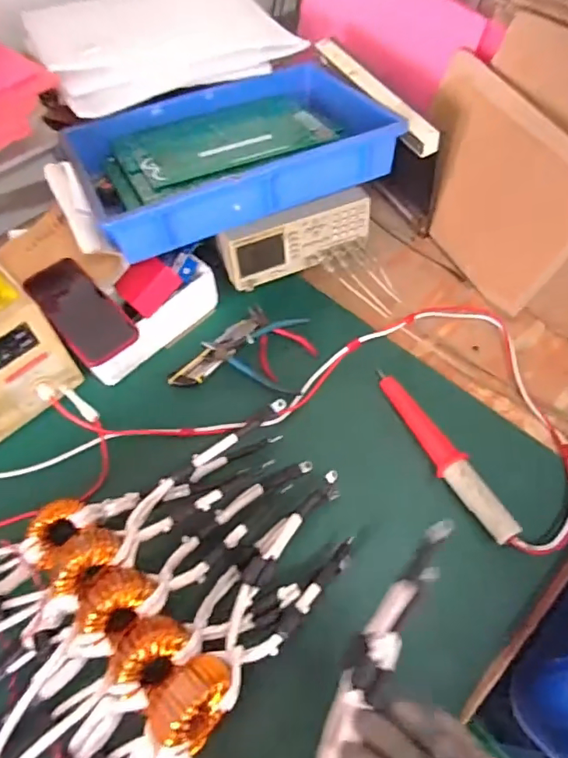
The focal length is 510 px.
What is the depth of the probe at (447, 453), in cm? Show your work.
Edge pixels: (378, 382), (517, 536)
Physical span ≈ 25.4 cm
Apparent span = √((517 - 378)² + (536 - 382)²) = 207 px
Depth = focal length × physical span / apparent span = 510 × 25.4 / 207 = 62.6 cm
